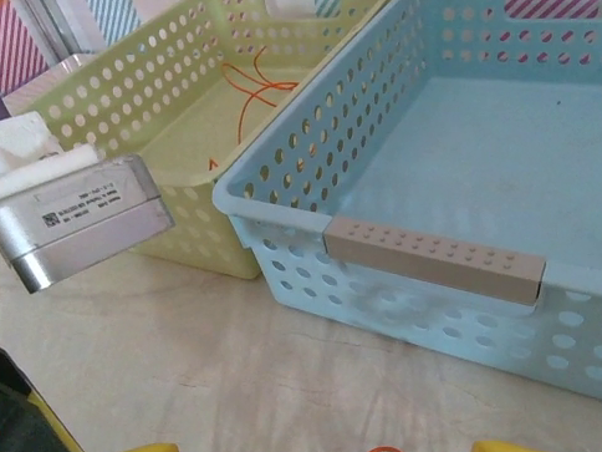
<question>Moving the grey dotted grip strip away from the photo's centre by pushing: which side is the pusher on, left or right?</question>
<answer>left</answer>
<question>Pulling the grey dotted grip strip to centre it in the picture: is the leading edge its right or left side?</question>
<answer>left</answer>
